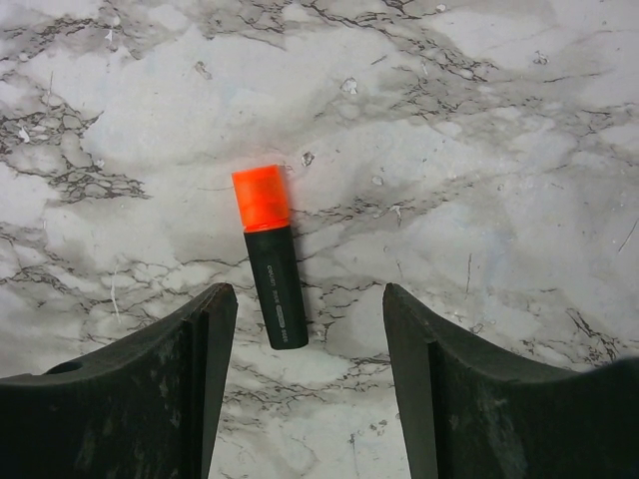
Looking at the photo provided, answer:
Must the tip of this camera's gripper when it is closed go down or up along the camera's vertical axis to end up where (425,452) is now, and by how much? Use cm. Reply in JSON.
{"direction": "down", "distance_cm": 2.8}

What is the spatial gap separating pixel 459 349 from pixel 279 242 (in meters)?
0.148

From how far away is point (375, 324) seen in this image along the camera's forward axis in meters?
0.235

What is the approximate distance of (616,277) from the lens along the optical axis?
8.29 inches

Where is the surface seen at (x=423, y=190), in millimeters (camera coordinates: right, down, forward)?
(56, -29, 218)

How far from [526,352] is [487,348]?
166mm

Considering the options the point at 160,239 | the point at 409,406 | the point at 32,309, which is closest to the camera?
the point at 409,406

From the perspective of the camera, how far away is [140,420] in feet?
0.239

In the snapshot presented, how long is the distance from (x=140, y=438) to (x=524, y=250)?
8.14 inches

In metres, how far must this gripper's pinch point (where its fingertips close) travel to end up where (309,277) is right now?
0.087

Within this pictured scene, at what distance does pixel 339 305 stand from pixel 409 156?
0.315 feet

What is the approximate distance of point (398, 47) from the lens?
0.208 m

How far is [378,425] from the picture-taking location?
24.6cm

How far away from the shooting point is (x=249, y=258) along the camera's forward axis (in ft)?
0.749

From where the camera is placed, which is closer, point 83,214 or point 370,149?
point 370,149

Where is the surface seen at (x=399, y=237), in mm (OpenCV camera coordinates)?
(44, -3, 224)

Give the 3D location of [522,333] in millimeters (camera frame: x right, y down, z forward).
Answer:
(115, 53, 223)

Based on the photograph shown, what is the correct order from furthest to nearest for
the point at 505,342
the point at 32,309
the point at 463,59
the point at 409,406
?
the point at 32,309
the point at 505,342
the point at 463,59
the point at 409,406

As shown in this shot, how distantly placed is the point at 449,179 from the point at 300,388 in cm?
15.7

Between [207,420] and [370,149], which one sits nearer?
[207,420]

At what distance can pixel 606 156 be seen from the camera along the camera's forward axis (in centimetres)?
20.2

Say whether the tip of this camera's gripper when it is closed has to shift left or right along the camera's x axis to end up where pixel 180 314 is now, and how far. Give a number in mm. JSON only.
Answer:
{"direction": "left", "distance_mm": 34}

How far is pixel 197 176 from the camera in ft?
0.774

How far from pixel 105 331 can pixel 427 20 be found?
27.6cm

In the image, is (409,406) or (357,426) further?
(357,426)

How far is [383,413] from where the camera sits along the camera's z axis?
24.4 cm

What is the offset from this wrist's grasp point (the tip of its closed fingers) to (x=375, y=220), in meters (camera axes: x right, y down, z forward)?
(0.036, -0.032, 0.076)
